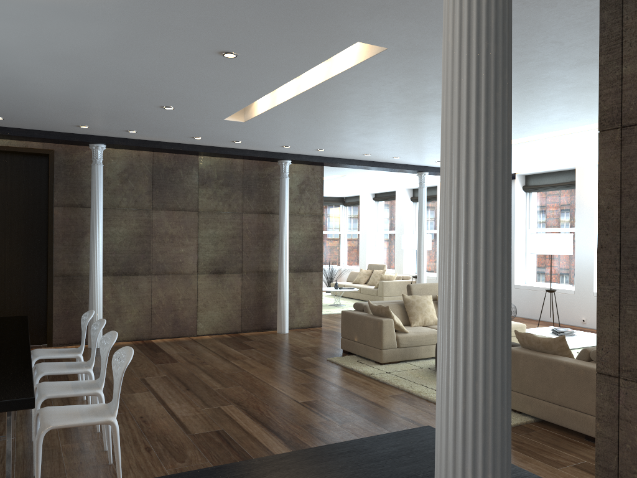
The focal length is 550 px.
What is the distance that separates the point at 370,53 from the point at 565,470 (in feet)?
11.0

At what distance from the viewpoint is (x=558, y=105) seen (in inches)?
227

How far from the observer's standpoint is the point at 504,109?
1.26 meters

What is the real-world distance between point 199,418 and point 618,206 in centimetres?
381

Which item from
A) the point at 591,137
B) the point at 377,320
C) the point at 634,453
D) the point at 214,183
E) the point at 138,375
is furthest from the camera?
the point at 214,183

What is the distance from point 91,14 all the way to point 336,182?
10.2 m

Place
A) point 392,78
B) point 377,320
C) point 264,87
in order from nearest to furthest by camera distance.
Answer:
1. point 392,78
2. point 264,87
3. point 377,320

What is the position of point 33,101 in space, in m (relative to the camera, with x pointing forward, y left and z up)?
(5.81, 3.01, 1.45)

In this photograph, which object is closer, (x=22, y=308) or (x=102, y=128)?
(x=102, y=128)

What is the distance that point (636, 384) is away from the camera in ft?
7.09

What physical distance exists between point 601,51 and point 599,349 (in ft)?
4.07

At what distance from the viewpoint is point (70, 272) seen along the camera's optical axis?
26.1ft

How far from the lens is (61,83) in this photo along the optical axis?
5.12 m

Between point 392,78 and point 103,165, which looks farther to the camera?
point 103,165

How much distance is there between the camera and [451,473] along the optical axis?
126cm

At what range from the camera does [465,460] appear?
48.9 inches

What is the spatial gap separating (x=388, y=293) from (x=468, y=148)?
12.3 metres

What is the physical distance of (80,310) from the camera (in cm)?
802

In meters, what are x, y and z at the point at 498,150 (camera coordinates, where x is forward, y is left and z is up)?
(1.25, -0.41, 0.20)

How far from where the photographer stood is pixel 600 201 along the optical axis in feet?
7.55

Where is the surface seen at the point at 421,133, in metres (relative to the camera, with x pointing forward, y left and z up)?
(7.33, -1.37, 1.40)

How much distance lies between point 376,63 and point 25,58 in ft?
9.22

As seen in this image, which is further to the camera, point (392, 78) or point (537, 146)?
point (537, 146)
